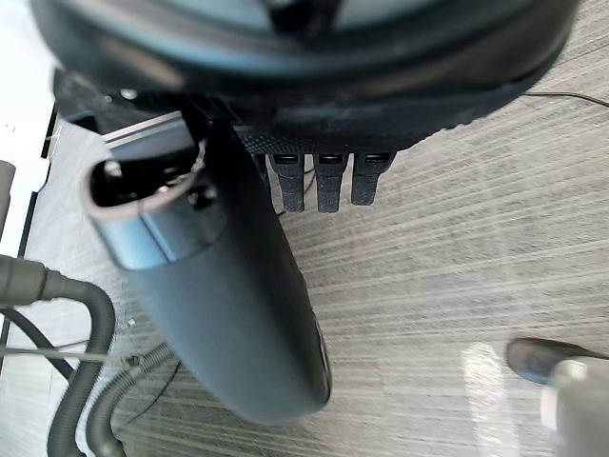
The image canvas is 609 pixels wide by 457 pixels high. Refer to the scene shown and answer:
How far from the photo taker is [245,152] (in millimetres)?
60

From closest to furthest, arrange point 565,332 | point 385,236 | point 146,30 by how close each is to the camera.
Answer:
point 146,30, point 565,332, point 385,236

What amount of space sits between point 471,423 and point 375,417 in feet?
0.588

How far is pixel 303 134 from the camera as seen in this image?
7.0cm

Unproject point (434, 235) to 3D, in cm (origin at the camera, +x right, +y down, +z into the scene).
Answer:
(25.9, 0.1, 59.5)

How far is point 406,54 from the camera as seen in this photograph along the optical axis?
0.148ft

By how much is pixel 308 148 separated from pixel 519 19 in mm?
55

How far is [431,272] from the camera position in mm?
584

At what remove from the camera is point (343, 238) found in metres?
0.715

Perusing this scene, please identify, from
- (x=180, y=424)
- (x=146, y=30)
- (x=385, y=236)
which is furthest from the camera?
(x=180, y=424)

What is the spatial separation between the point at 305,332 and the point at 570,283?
22.93 inches

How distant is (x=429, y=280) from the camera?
1.914ft

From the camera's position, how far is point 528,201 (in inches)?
20.39

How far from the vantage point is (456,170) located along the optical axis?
1.954ft

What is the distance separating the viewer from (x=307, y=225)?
2.582 feet

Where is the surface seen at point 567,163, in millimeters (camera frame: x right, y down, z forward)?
(451, -126, 498)

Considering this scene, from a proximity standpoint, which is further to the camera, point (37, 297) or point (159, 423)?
point (159, 423)

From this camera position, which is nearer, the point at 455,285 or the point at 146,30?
the point at 146,30

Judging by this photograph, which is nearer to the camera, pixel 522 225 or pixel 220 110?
pixel 220 110

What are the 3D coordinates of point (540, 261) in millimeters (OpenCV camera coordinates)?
(397, 44, 492)

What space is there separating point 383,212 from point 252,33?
0.651 meters

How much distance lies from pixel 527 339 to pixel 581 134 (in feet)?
1.201

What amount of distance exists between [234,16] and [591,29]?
31.45 inches
